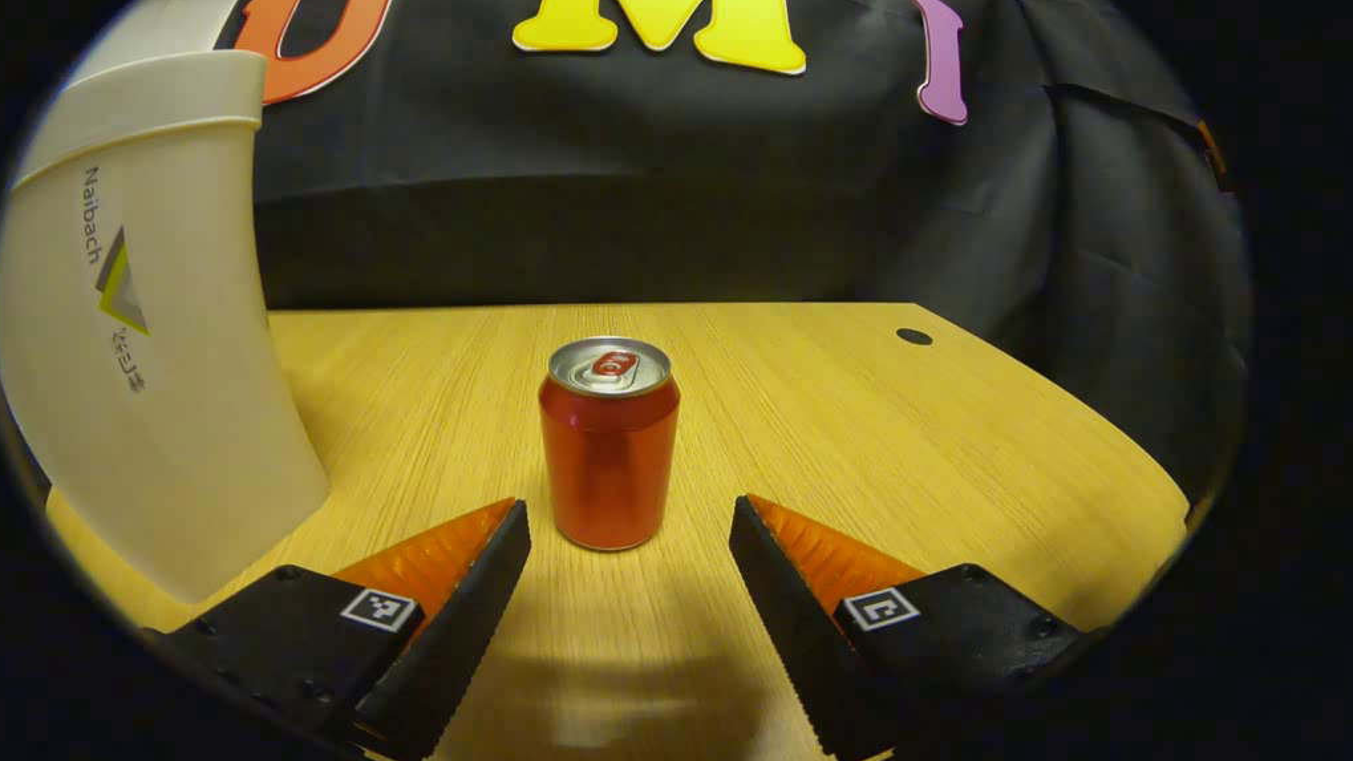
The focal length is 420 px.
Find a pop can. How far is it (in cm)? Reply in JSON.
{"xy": [610, 460], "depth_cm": 16.3}
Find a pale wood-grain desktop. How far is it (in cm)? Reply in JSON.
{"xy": [855, 433], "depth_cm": 29.5}
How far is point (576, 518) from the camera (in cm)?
18.3
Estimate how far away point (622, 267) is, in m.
0.508
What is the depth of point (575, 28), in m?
0.339
